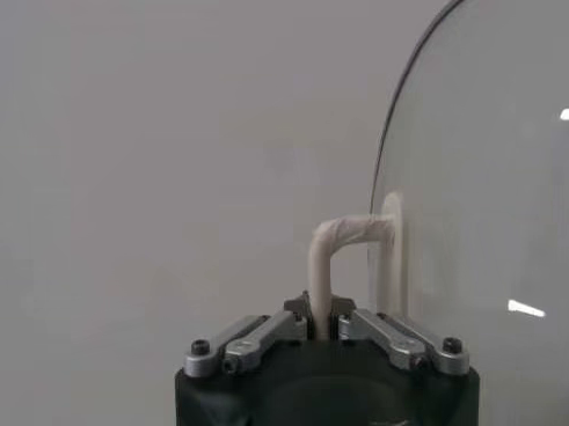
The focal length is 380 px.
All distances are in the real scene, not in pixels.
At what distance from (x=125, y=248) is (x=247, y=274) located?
189 millimetres

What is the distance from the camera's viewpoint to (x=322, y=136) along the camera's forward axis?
1.776 feet

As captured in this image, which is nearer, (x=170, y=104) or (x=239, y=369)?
(x=239, y=369)

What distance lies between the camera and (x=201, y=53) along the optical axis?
543 mm

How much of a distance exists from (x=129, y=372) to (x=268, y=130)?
0.434 metres

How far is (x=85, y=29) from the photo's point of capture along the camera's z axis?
55.5 cm

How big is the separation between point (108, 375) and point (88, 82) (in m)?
0.450

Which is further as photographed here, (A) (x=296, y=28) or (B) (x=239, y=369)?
(A) (x=296, y=28)

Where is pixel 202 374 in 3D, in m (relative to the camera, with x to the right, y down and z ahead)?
(-0.032, 0.064, 0.151)

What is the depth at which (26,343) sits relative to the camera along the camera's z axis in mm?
613

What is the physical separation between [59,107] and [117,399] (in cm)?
46.1

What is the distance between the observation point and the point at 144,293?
1.926ft

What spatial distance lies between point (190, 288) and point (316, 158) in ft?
0.893

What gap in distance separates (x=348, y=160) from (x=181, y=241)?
27.3cm

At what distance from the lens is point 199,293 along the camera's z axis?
0.580 metres

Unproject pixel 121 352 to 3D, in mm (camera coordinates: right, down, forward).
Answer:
(-256, 219, 600)

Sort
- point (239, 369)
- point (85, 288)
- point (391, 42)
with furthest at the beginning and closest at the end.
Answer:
point (85, 288) → point (391, 42) → point (239, 369)

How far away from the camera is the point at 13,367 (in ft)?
2.031

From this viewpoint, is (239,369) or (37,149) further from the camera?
(37,149)

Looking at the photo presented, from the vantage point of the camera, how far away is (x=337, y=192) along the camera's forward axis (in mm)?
548

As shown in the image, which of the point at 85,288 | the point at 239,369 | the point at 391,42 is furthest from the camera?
the point at 85,288

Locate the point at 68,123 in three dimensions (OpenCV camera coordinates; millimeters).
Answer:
(-319, -133, 570)

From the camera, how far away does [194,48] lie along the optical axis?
543 millimetres
